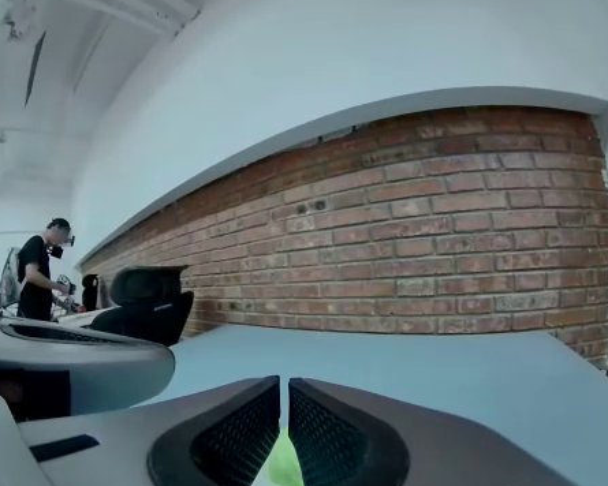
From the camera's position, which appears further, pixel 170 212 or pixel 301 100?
pixel 170 212

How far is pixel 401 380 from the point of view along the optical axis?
339mm

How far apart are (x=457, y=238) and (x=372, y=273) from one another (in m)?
0.267

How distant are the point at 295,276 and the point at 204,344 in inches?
16.01

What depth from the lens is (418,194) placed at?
1.873ft

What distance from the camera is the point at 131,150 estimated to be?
1.109 m

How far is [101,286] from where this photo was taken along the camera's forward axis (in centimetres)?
177.5

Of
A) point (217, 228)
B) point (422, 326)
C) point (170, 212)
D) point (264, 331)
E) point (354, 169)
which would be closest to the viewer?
point (422, 326)

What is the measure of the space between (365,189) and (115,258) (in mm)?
2169

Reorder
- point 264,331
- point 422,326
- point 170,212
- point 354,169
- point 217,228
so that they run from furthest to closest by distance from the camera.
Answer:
1. point 170,212
2. point 217,228
3. point 264,331
4. point 354,169
5. point 422,326

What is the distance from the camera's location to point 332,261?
668mm

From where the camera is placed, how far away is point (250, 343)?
1.987 ft

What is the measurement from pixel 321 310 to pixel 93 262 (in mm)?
3130

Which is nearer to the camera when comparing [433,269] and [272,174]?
[433,269]

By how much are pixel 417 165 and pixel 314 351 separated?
615 mm

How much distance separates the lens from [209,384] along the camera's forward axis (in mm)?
365

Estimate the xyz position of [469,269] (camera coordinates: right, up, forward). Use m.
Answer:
(0.467, -0.059, 0.501)

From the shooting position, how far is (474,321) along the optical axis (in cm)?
47.8

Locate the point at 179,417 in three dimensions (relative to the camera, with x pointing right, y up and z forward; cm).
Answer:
(-4.3, -5.9, 4.8)

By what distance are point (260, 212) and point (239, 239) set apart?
0.148 meters

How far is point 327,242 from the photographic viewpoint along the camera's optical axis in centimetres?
68.0

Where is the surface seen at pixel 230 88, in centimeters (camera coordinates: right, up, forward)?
(-27.6, 63.0, 71.4)

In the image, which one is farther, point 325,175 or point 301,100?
point 325,175
